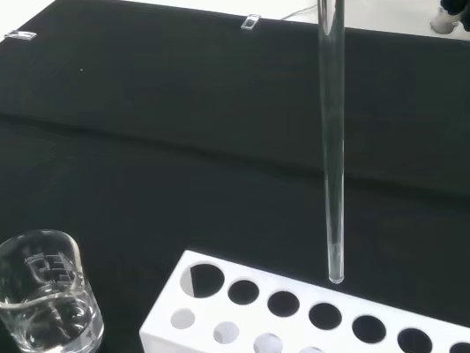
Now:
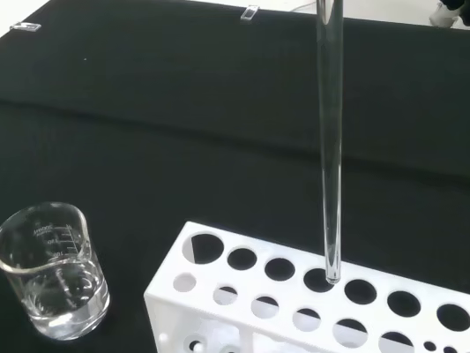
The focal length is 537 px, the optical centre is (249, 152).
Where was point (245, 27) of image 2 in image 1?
[246, 38]
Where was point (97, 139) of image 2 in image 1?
[93, 155]
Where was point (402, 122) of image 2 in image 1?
[408, 138]
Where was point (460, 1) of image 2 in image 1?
[461, 6]
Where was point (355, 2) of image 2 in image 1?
[356, 6]
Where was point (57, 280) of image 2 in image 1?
[49, 310]
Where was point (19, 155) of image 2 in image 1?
[12, 172]
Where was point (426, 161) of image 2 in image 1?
[433, 181]
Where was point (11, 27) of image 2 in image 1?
[6, 36]
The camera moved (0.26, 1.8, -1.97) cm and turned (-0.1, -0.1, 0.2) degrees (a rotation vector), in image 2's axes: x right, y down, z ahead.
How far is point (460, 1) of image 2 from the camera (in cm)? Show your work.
Match in image 1: (461, 6)
Lens distortion: small
Corrected for the turn = (461, 6) rotated by (0.1, 0.1, -0.2) degrees = (462, 4)
Disparity in y = 4 - 1 = 3 px, too small to triangulate
Estimated depth ≈ 231.5 cm
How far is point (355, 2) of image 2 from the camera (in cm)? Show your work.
Match in image 1: (356, 6)
Lens distortion: small
Corrected for the turn = (356, 6) rotated by (0.1, 0.1, -0.2) degrees = (357, 5)
Disparity in y = 5 - 2 = 3 px, too small to triangulate
Estimated depth ≈ 263.6 cm
